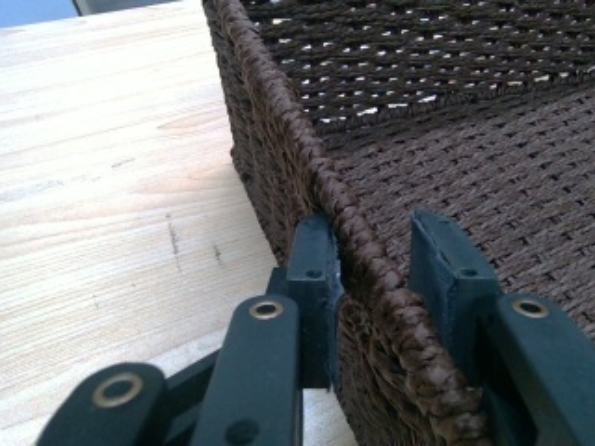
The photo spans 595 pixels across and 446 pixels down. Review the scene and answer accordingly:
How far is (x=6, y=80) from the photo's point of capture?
328mm

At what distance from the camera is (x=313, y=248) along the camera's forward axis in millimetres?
84

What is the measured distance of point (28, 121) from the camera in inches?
11.75

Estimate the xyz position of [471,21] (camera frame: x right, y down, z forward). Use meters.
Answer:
(0.107, -0.124, 0.239)

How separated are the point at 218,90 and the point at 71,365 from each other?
8.44 inches

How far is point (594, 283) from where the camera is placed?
18.9cm

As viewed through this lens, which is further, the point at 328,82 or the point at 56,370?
the point at 328,82

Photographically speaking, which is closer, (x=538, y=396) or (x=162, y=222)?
(x=538, y=396)

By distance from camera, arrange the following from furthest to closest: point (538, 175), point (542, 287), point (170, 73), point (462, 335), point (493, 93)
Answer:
point (170, 73), point (493, 93), point (538, 175), point (542, 287), point (462, 335)

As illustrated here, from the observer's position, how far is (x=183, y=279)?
0.22 meters

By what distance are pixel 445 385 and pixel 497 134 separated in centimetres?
23.5

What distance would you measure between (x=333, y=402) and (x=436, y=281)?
0.12m

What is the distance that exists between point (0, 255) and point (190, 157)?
11.7cm

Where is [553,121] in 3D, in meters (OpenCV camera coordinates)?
(0.177, -0.070, 0.264)

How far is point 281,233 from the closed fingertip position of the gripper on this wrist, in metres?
0.08

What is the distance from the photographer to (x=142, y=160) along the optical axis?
0.27 meters

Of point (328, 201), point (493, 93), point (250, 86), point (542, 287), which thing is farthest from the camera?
point (493, 93)

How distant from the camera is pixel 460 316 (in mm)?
74

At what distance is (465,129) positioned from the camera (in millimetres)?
259

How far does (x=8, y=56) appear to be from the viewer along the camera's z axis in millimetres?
348

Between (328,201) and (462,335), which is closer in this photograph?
(462,335)

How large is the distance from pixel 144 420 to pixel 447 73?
0.27 metres

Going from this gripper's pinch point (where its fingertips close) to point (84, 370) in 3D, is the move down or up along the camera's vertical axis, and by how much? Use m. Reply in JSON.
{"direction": "down", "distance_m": 0.060}

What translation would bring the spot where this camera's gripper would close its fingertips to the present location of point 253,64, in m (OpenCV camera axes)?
(-0.034, -0.063, 0.029)

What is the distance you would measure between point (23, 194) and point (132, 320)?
119mm

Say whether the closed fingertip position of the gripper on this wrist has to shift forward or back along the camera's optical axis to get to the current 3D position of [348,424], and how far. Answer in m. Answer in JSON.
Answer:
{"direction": "forward", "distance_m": 0.059}

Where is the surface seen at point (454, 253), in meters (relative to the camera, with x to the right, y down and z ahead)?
(0.032, 0.006, 0.079)
